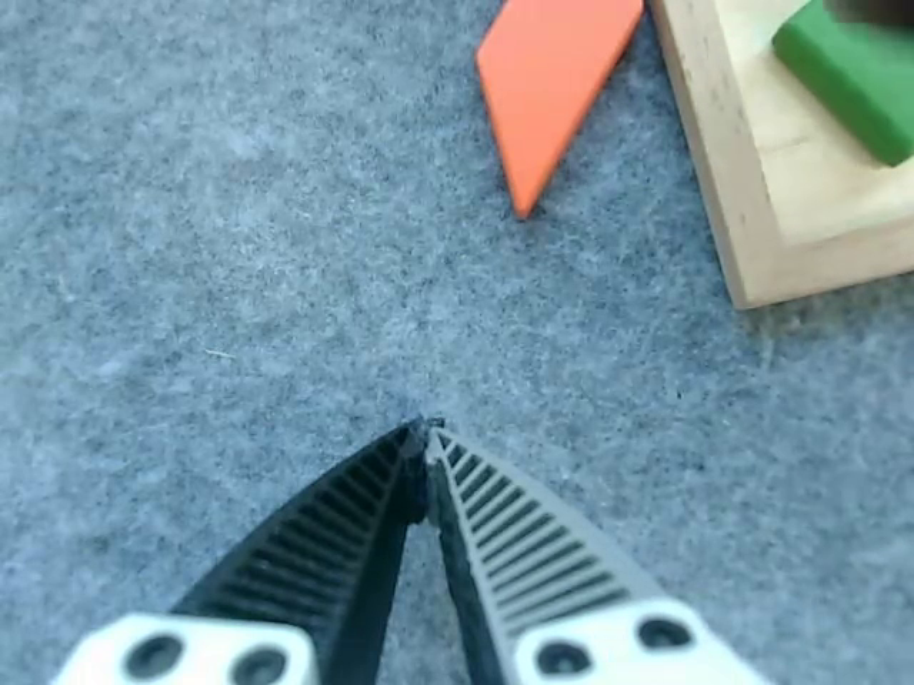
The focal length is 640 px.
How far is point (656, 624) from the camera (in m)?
0.07
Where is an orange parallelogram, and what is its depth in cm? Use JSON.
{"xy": [547, 56], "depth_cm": 12.7}
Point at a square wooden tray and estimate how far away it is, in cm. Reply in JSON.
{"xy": [810, 217], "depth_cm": 12.4}
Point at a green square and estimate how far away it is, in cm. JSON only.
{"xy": [854, 64], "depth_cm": 11.8}
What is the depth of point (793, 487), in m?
0.12
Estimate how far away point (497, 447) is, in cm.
13.1
